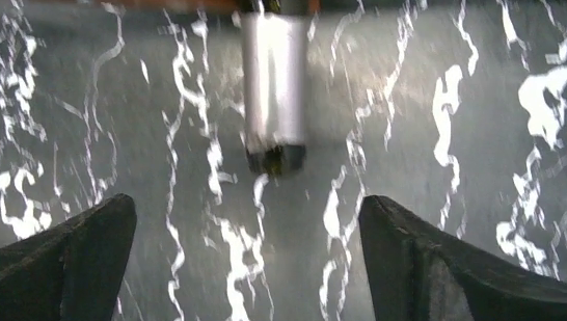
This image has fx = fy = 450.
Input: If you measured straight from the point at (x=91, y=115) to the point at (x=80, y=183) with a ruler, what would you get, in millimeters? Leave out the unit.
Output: 40
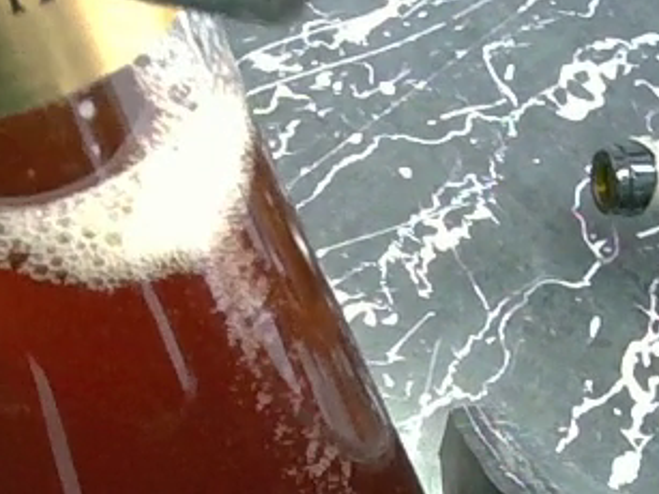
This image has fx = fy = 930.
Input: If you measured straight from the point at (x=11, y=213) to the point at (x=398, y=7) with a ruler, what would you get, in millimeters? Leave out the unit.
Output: 414
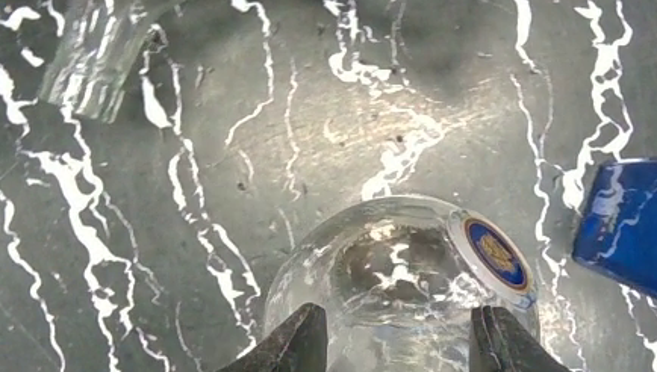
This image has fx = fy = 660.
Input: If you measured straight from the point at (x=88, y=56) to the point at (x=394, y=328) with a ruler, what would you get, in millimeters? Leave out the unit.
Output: 195
